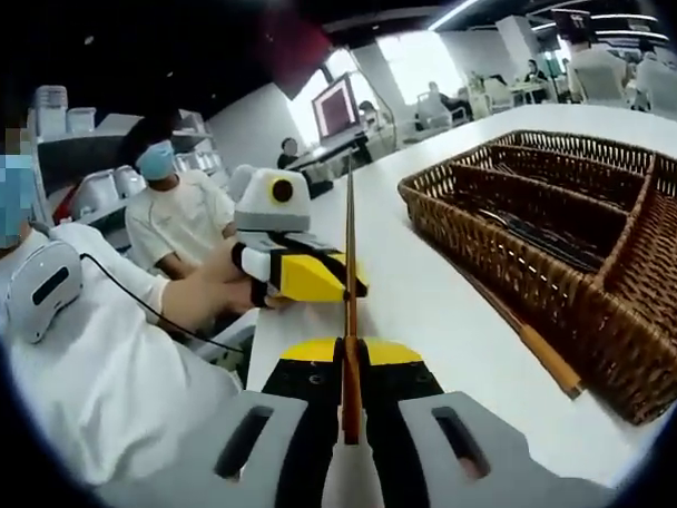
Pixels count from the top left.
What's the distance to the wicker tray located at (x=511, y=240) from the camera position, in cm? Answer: about 10.6 cm
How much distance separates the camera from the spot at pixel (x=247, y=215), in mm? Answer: about 203 mm
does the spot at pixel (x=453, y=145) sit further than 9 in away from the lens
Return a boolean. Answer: true
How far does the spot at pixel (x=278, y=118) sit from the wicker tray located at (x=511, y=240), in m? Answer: about 4.046 m
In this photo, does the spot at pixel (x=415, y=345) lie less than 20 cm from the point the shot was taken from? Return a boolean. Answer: true
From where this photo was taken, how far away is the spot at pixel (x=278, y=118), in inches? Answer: about 131.1 in
